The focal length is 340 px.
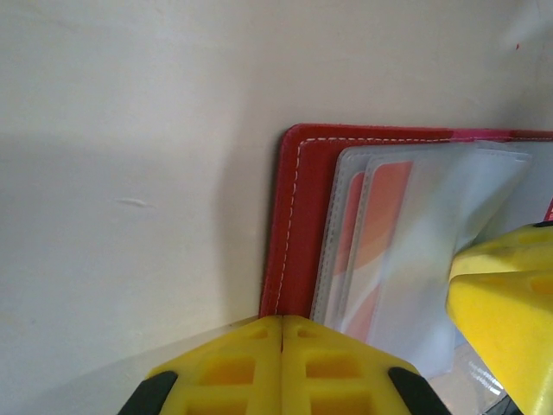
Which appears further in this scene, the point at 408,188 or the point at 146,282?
the point at 408,188

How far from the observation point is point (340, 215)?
8.6 centimetres

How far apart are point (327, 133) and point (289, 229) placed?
24mm

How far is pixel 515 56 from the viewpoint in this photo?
0.11 meters

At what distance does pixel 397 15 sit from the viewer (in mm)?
80

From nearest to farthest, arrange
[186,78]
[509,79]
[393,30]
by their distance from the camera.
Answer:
[186,78] < [393,30] < [509,79]

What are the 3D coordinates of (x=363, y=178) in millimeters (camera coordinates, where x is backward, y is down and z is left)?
(-85, -7, -22)

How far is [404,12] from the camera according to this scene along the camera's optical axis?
3.17 inches

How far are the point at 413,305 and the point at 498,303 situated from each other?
3.2cm

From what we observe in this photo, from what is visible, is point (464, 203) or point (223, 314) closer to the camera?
point (223, 314)

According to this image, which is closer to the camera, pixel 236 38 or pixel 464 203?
pixel 236 38

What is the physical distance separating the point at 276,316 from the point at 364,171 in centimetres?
4.3

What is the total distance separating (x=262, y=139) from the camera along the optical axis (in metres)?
0.07

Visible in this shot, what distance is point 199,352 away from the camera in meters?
0.07

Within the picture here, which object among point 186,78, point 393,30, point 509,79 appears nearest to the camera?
point 186,78

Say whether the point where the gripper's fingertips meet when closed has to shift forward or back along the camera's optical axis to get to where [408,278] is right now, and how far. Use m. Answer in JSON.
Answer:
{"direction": "forward", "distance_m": 0.021}

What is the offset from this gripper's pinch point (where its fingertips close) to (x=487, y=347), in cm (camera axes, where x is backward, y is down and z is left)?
(-0.8, 0.7, -6.2)

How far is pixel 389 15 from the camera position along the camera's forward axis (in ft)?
0.26

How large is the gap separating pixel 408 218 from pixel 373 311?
3.2 centimetres

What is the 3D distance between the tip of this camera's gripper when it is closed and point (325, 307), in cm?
1.4

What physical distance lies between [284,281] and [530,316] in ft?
0.21

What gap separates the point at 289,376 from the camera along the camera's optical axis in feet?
0.20

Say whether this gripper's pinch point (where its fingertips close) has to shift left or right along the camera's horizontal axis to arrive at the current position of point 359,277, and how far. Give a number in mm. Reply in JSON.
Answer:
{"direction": "right", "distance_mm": 23}

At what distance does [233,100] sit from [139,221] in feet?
0.10

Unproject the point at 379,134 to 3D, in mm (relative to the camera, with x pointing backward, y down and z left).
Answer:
(-87, -19, -26)

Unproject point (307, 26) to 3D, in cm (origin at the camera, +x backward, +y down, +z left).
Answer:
(-6.8, -3.6, -0.6)

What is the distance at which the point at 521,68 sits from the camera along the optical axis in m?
0.12
